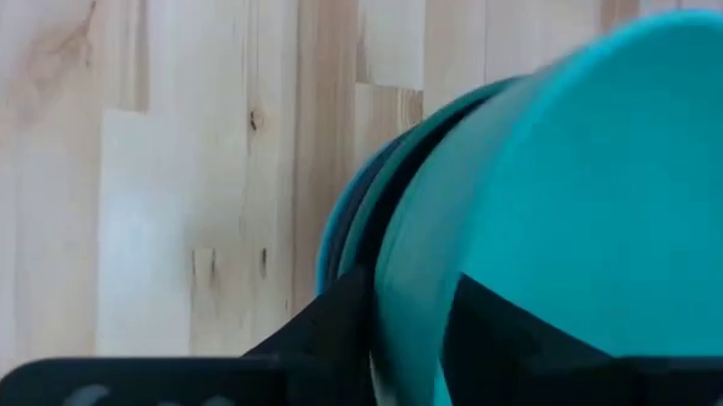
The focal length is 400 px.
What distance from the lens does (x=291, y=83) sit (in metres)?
0.225

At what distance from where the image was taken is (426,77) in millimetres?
249

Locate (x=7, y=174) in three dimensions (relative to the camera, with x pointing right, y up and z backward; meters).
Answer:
(-0.168, 0.014, -0.186)

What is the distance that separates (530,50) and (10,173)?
308mm

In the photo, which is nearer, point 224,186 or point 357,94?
point 224,186

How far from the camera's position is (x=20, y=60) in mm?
188

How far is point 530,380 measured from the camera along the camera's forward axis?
5.3 cm

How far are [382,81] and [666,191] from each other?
6.06 inches

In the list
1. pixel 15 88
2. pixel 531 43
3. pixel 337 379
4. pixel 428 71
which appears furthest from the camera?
pixel 531 43

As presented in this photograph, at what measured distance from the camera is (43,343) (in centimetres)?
18.9

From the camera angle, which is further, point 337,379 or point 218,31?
point 218,31

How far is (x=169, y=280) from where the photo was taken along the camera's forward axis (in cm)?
20.5

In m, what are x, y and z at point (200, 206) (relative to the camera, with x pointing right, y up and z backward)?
(-0.086, -0.002, -0.210)

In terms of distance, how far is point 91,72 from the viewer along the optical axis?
0.644 ft

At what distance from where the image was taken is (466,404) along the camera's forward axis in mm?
77

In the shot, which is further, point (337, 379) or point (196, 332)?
point (196, 332)

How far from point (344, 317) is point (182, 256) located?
164 mm

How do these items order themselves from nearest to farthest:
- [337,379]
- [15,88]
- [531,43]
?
1. [337,379]
2. [15,88]
3. [531,43]

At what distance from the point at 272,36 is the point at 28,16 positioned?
115mm

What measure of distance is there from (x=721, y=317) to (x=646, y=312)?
2.4 cm

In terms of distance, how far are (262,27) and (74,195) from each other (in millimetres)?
131

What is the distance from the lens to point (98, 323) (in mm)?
196

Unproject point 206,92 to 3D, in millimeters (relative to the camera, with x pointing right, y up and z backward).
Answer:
(-83, 59, -212)
